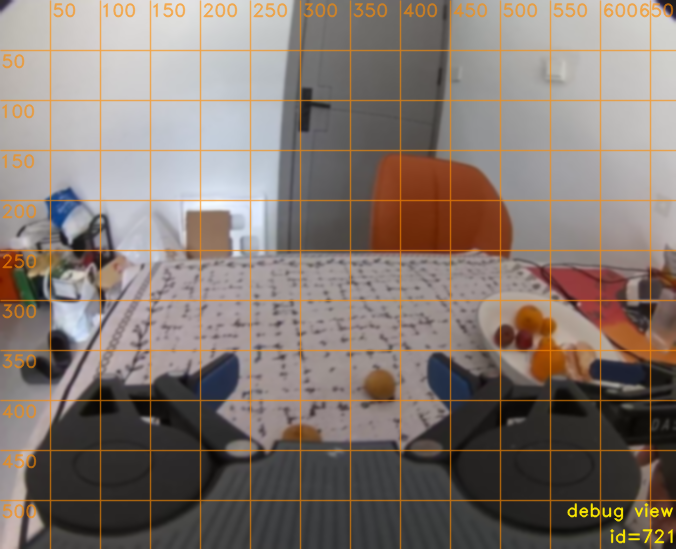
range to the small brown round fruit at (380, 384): 0.25 m
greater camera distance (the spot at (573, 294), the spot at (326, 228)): The spot at (326, 228)
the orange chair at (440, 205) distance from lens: 0.83 m
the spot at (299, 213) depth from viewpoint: 1.68 m
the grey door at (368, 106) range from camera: 1.48 m
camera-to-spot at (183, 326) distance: 0.32 m
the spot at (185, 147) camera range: 1.38 m
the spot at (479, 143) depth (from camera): 1.30 m
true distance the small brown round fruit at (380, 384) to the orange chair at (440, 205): 0.70 m
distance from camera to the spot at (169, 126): 1.30 m
